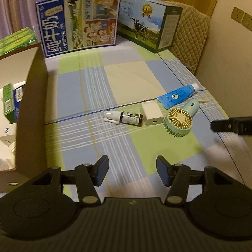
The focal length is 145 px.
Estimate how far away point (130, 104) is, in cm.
35.3
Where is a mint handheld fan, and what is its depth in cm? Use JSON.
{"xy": [180, 118], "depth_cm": 30.6}
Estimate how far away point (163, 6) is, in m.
0.349
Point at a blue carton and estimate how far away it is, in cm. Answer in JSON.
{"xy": [18, 97], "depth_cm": 24.1}
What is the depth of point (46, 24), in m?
0.322
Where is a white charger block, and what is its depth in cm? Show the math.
Position in the image: (152, 114)
Edge pixels: (147, 101), (155, 124)
Span in pixels = √((155 - 147)² + (124 - 101)²) = 24 px
Physical span ≈ 5.7 cm
Depth = focal length · physical span / span in pixels = 145 · 5.7 / 24 = 34.4 cm
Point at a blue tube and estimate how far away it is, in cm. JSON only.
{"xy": [176, 95], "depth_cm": 38.8}
